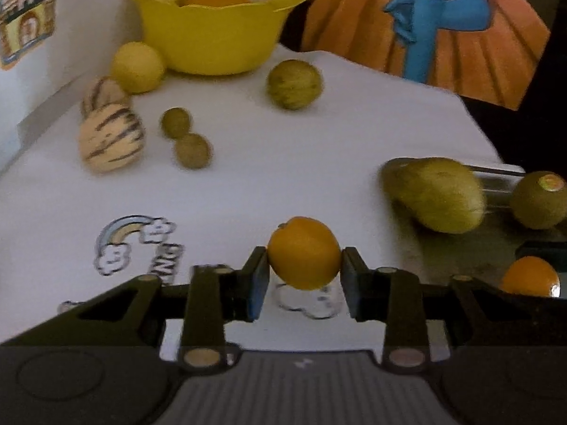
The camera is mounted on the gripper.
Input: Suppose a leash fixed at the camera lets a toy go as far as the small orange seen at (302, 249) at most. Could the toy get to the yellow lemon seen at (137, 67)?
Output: No
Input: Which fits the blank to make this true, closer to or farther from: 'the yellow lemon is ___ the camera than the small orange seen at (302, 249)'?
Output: Farther from
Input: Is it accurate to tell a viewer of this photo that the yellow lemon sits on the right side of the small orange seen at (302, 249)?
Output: No
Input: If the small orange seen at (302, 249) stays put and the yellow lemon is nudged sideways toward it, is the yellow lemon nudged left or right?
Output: Right
